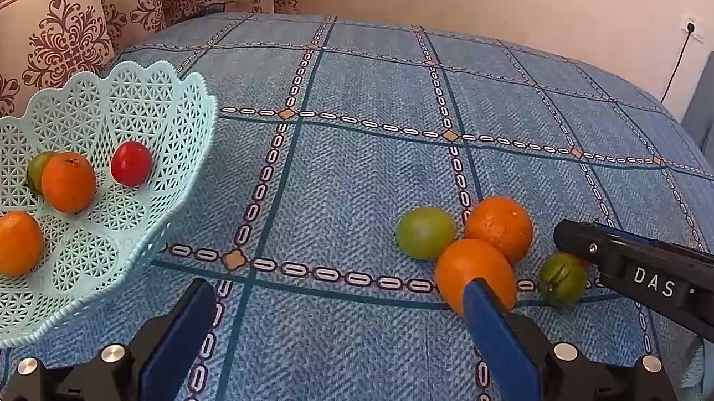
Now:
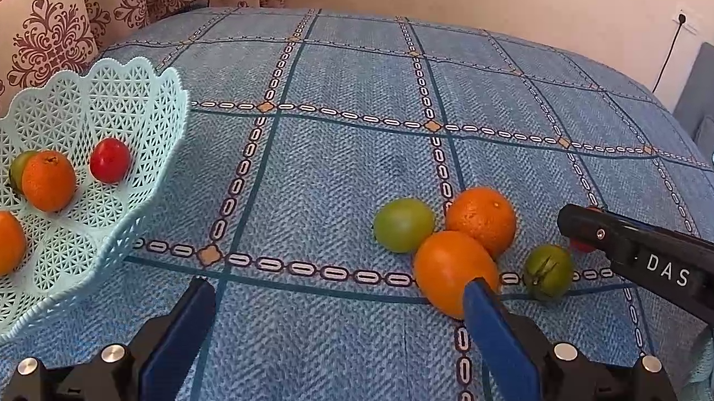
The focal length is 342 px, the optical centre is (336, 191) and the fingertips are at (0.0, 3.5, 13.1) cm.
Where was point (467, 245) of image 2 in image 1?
[486, 252]
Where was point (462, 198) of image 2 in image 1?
[480, 207]
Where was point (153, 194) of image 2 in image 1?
[180, 199]
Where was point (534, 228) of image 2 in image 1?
[549, 237]
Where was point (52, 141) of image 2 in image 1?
[70, 142]
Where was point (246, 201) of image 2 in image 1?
[270, 206]
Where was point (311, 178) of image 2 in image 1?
[334, 186]
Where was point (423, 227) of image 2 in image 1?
[443, 234]
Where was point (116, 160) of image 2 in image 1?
[137, 163]
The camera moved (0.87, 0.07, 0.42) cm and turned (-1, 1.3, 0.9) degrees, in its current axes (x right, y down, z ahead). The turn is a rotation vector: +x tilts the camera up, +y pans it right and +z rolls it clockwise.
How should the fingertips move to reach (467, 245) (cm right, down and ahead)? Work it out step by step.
Match in image 1: (486, 252)
Lens distortion: too large to triangulate
Depth by eye ≈ 14.1 cm
Right of the camera ≈ 5.7 cm
Down from the camera ≈ 2.4 cm
From the fingertips = (right, down, depth) − fingertips = (5.7, 2.4, 14.1) − (0.0, 3.5, 13.1) = (5.7, -1.1, 1.0) cm
Is that point where the fingertips would close? no
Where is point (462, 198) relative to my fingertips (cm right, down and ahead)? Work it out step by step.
Match in image 1: (480, 207)
Lens distortion: too large to triangulate
Depth by eye ≈ 16.9 cm
Right of the camera ≈ 6.5 cm
Down from the camera ≈ 0.4 cm
From the fingertips = (right, down, depth) − fingertips = (6.5, 0.4, 16.9) − (0.0, 3.5, 13.1) = (6.5, -3.1, 3.8) cm
Is that point where the fingertips would close? no
